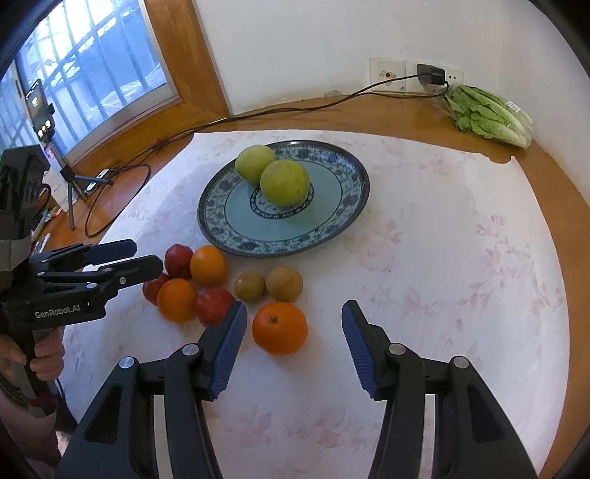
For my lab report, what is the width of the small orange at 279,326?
3.5 centimetres
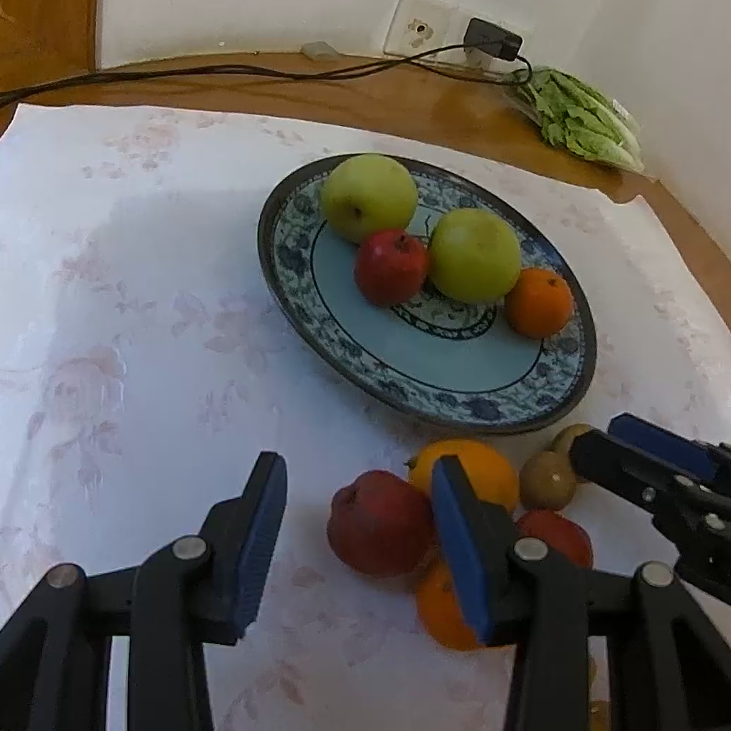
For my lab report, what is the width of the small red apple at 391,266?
3.0 centimetres
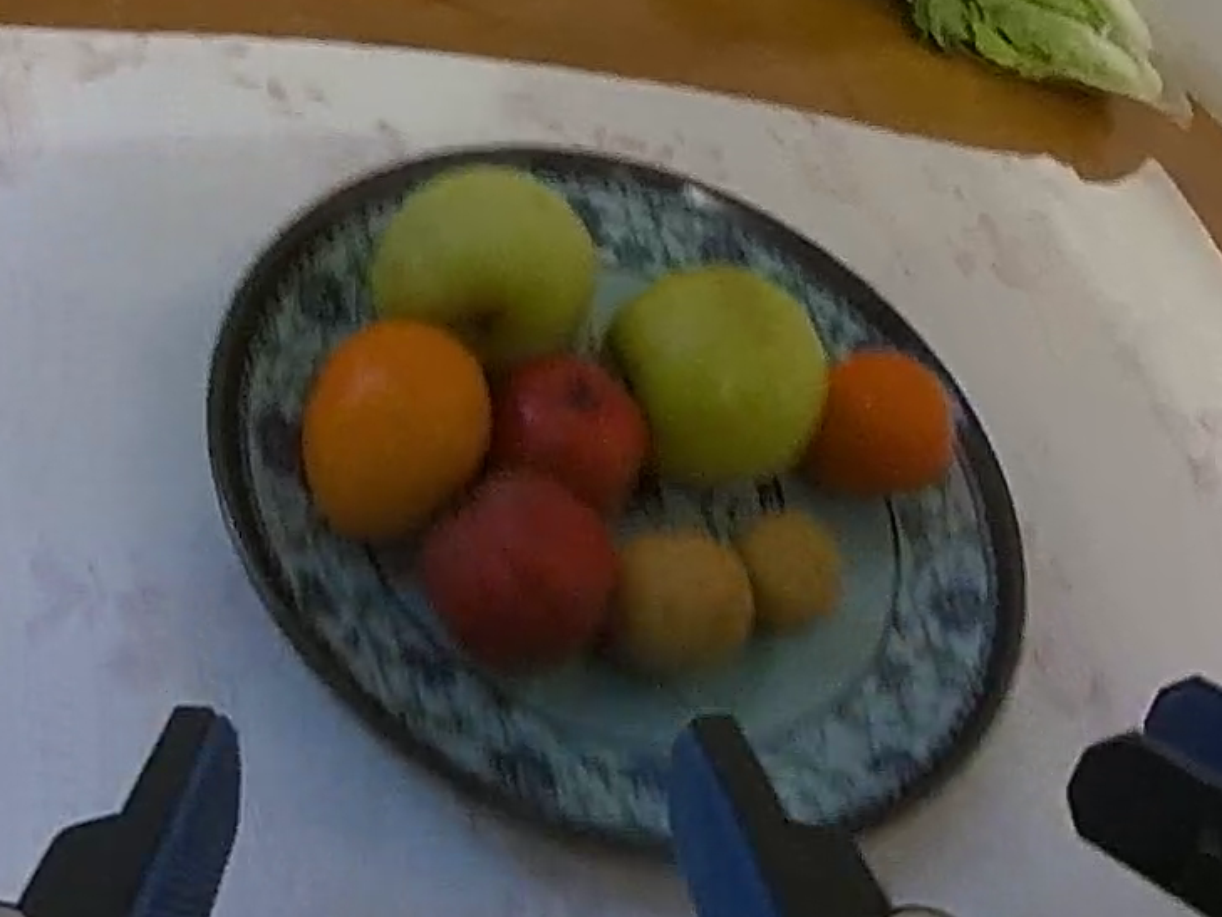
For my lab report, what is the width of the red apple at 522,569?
3.1 centimetres
